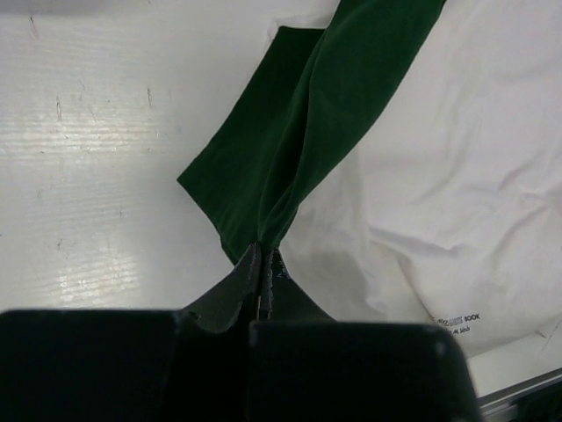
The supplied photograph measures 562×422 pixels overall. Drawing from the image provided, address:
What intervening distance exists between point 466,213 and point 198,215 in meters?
0.299

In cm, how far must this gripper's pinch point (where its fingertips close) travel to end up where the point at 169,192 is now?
16.4

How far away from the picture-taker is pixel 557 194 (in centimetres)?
43.5

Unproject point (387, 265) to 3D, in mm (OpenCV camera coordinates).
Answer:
(115, 56, 365)

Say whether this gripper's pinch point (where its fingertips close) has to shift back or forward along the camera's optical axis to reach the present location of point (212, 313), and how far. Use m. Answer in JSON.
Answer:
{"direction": "back", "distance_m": 0.072}

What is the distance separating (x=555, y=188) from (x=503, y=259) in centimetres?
11.6

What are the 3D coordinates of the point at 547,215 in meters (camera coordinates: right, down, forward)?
(0.343, 0.003, 0.435)

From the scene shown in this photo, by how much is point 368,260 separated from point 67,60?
1.032 feet

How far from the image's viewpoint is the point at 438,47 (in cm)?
34.7

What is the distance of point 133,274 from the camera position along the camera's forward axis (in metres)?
0.285

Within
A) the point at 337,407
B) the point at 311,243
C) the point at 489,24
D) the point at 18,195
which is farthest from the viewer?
the point at 489,24

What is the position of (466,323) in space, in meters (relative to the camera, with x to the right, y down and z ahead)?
(0.228, 0.135, 0.416)

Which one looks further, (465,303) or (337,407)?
(465,303)

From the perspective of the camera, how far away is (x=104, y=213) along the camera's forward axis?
0.272 meters

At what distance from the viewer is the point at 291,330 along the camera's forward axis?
33 millimetres

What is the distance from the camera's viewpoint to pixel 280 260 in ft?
0.409

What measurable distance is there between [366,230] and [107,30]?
0.284 metres

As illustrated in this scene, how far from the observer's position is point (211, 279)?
30.7 centimetres

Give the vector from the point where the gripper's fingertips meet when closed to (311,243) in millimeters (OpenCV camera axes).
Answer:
(36, 12, 184)

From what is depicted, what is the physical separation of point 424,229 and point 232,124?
235 millimetres

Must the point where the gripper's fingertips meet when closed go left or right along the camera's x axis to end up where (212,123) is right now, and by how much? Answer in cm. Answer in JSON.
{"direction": "left", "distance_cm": 5.0}

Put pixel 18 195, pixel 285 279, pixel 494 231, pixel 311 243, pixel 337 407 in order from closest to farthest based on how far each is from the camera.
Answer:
pixel 337 407 → pixel 285 279 → pixel 18 195 → pixel 311 243 → pixel 494 231

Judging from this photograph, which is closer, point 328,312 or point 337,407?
point 337,407

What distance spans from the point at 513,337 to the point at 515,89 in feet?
1.024

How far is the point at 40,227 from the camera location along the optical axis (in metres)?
0.259

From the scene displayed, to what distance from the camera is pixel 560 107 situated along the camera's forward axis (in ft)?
1.361
